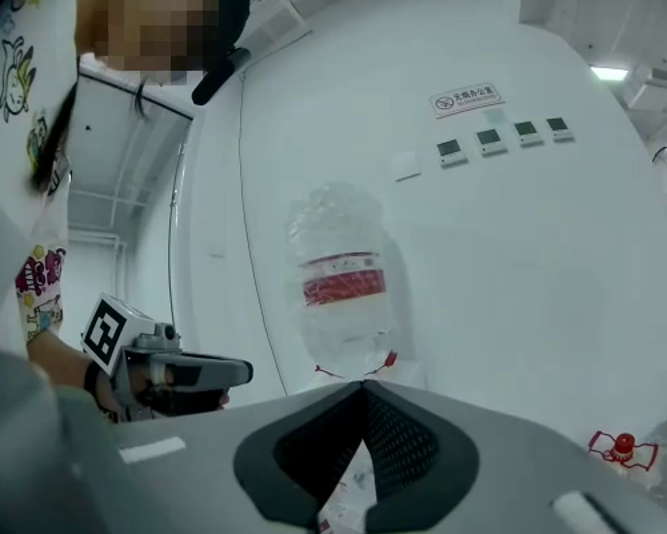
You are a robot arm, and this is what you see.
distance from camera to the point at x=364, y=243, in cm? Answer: 44.9 centimeters
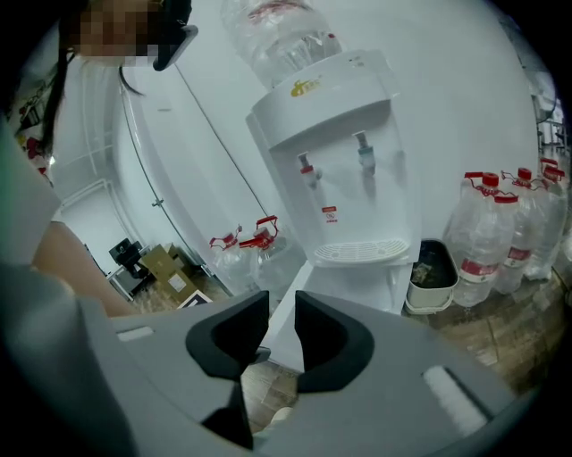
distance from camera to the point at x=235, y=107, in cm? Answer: 45.7 centimeters
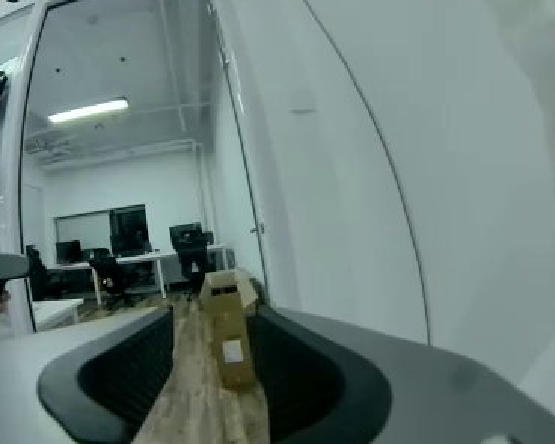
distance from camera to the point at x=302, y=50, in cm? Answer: 76.1 centimeters
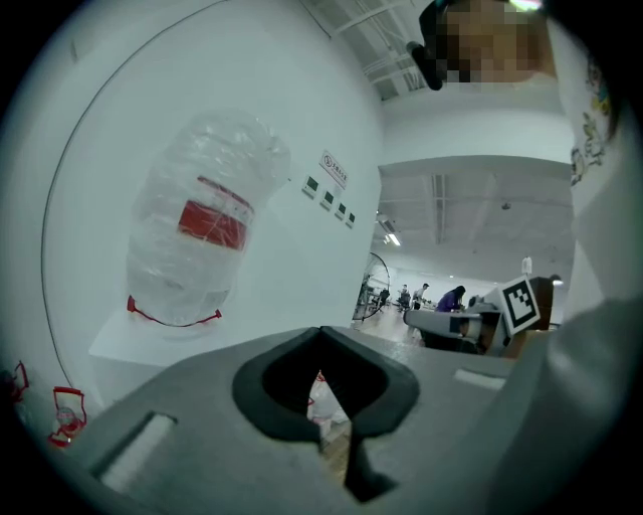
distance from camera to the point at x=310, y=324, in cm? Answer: 81.8 centimeters
